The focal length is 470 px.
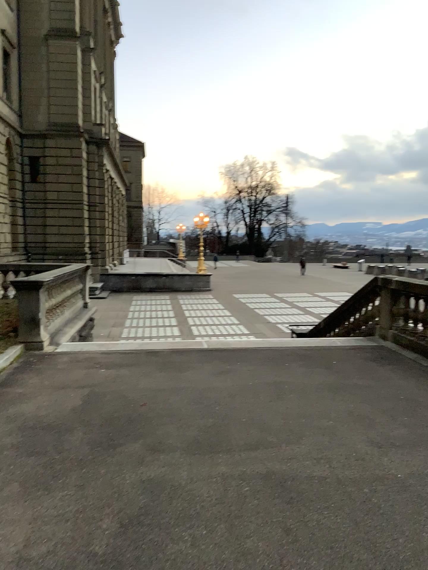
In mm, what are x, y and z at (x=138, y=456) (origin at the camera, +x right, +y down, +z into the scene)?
(-568, 1349, 3590)

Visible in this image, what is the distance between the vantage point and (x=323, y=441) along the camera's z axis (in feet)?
12.9

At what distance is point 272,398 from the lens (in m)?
4.95

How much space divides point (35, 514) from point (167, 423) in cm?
159

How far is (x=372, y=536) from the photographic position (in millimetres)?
2658

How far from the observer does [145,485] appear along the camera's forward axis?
10.4ft

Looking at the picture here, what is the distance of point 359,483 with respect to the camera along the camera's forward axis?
3242 mm

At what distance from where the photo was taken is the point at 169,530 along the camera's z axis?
2.68 meters

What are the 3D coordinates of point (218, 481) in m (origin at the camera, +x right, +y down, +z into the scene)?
(0.04, 1.39, 3.24)

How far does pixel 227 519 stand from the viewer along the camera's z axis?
2.80 m

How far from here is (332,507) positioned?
293 cm

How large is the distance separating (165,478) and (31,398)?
7.09 feet

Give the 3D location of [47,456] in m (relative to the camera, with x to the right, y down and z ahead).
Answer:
(-1.25, 1.34, 3.56)

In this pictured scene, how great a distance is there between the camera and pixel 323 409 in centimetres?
464
